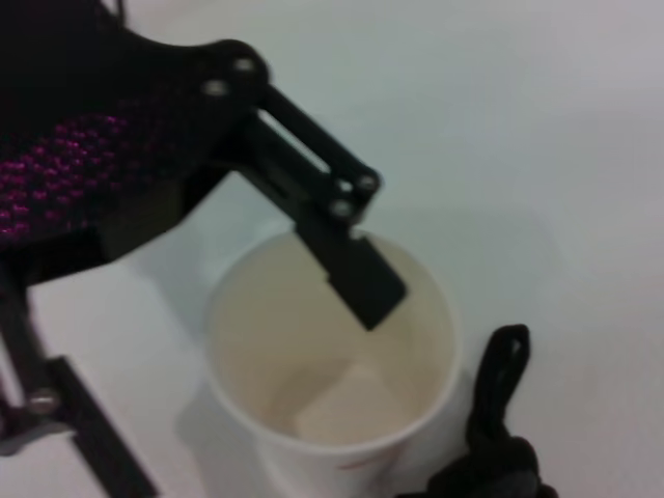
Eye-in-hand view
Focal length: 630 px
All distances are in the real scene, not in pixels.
Work out how far the spot at pixel [214, 133] is from the spot at pixel [118, 163]. Reply in plain English.
Answer:
Looks like 2.2 centimeters.
Which is at a greater distance from the camera, the spot at pixel [569, 108] or the spot at pixel [214, 133]? Reply in plain English.
Answer:
My answer is the spot at pixel [569, 108].
What's the distance from my viewpoint to the spot at pixel [190, 116]? Reply in plain English.
Answer:
It's about 14.8 centimeters away.
closest to cam between the spot at pixel [644, 388] and the spot at pixel [383, 100]? Reply in plain English.
Answer:
That would be the spot at pixel [644, 388].
Give the depth of the spot at pixel [640, 379] relative to the camera. Reply in plain English.
Answer:
I'd say 26.6 centimeters.
Please report the distance between the lens and the spot at pixel [118, 163]. Reply in plain English.
Answer:
Roughly 14.0 centimeters.
